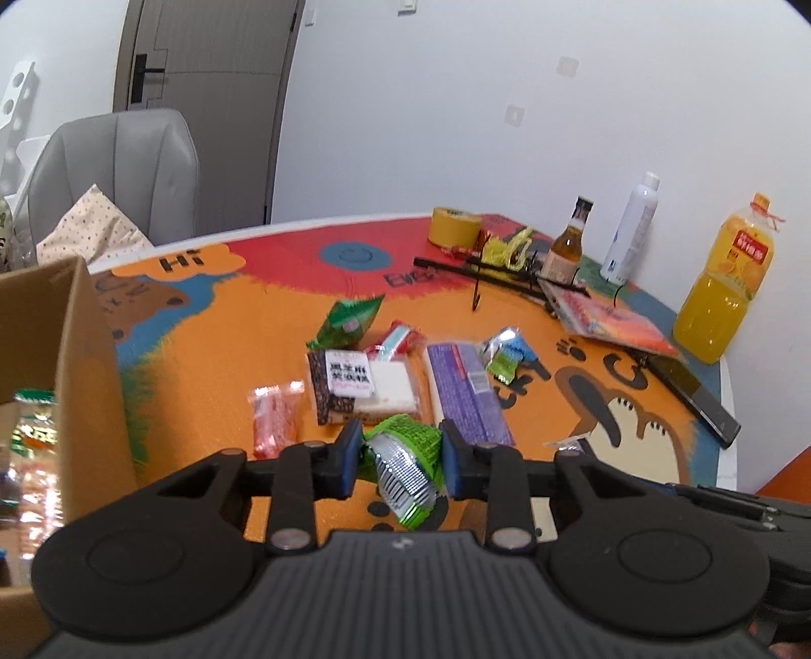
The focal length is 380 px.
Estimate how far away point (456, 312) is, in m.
0.410
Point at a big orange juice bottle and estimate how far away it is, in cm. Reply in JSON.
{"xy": [713, 309], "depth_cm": 44.0}
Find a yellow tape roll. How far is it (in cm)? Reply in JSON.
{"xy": [451, 227], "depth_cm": 55.1}
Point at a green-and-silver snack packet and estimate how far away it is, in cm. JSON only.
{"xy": [350, 319], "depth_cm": 29.0}
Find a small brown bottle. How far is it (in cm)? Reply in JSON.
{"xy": [564, 255], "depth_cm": 51.1}
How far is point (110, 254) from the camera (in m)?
0.676
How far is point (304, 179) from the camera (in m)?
1.604
